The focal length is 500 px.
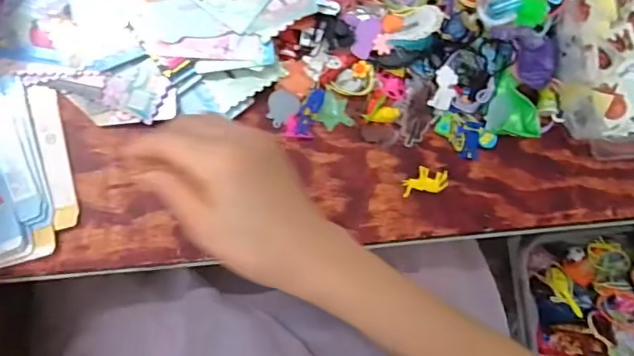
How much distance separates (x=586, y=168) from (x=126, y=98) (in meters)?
0.401

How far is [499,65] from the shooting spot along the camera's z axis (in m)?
0.430

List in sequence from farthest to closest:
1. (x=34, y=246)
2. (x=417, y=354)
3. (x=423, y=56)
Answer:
(x=423, y=56) > (x=34, y=246) > (x=417, y=354)

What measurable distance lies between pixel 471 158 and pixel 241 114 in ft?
0.660

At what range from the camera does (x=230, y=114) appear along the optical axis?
0.395 m

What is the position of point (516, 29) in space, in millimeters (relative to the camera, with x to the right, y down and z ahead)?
(172, -129, 422)

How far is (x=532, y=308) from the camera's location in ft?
2.102

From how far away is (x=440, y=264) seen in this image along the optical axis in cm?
48.7

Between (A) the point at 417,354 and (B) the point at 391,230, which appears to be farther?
(B) the point at 391,230

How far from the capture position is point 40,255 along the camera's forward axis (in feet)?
1.208

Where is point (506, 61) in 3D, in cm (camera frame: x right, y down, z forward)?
(16.5, -10.3, 42.9)

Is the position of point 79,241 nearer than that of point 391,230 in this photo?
Yes

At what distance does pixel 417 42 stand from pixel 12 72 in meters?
0.327

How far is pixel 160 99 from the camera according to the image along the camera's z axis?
15.06 inches

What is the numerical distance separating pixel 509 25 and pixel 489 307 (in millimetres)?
277

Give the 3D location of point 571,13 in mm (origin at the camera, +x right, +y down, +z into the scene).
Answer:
(217, -141, 418)

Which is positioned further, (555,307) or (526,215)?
(555,307)

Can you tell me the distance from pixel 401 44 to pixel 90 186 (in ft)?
0.904

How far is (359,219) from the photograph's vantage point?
16.48 inches

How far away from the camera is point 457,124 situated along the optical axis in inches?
16.85

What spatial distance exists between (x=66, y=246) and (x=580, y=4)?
460mm

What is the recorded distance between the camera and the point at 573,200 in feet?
1.478

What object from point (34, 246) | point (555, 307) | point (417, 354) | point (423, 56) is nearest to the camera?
point (417, 354)
